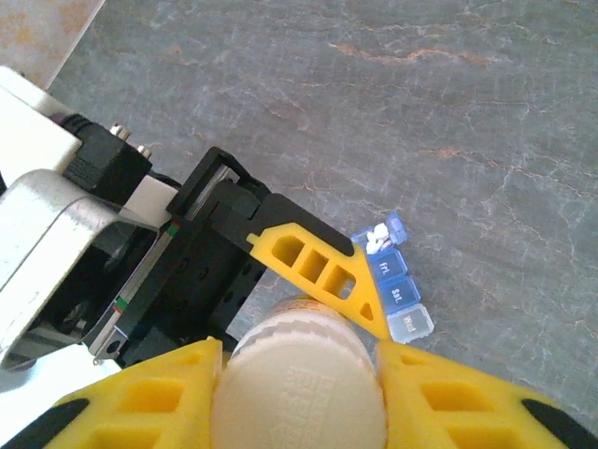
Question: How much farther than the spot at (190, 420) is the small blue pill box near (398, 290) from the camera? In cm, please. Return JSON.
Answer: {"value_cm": 29.2}

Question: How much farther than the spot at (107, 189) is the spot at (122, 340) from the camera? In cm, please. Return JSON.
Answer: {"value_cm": 4.8}

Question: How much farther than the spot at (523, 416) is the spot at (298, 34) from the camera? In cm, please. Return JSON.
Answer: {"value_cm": 37.9}

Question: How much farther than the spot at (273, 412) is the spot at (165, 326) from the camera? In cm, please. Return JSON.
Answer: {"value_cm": 6.7}

